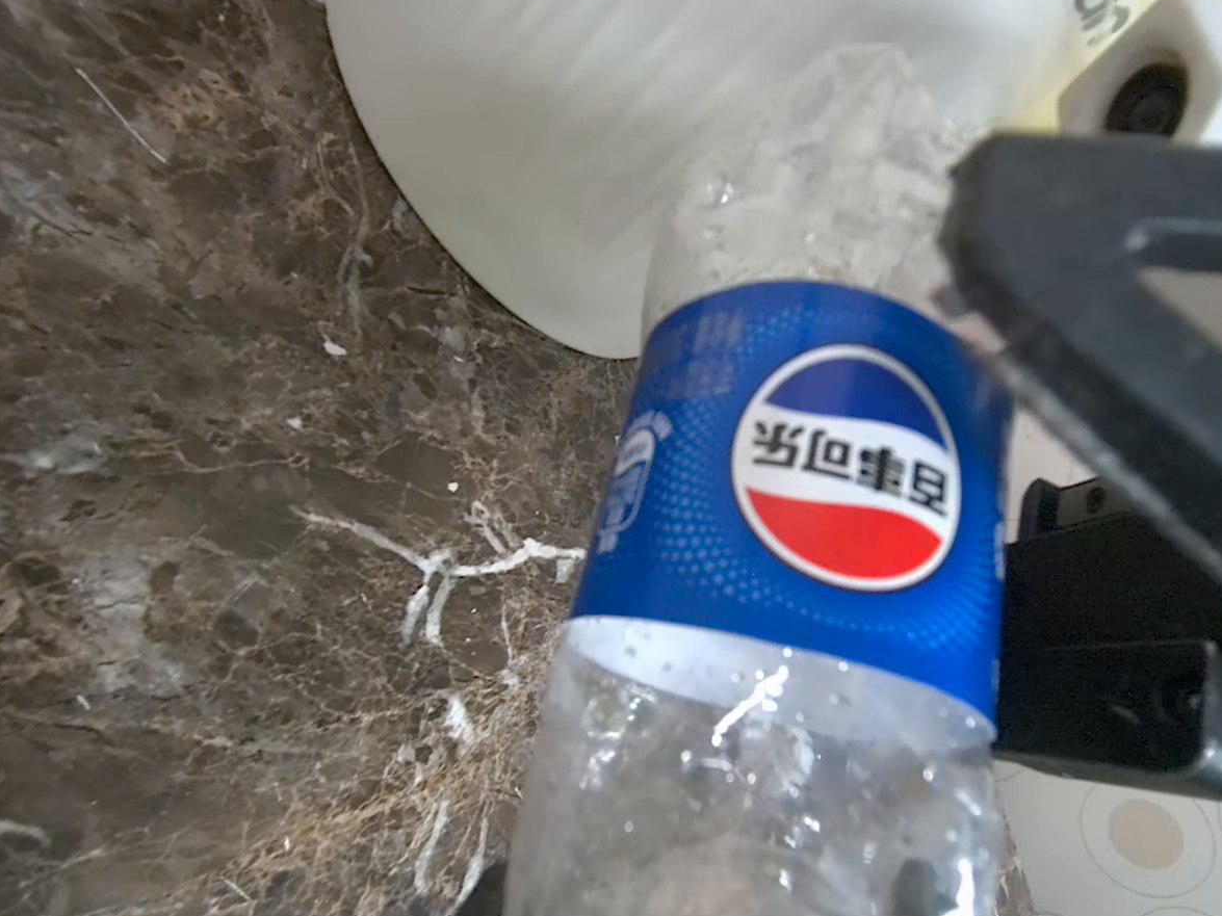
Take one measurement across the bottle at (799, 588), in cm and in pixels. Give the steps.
True span ≈ 4.6 cm
Endpoints: (588, 564), (1000, 611)
Span in the image = √((1000 − 588)² + (611 − 564)²) = 415 px
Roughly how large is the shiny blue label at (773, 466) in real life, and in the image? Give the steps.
True span ≈ 4.5 cm
Endpoints: (624, 429), (1000, 523)
Span in the image = √((1000 − 624)² + (523 − 429)²) = 388 px
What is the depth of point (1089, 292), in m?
0.062
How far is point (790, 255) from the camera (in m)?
0.083
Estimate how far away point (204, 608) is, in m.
0.178
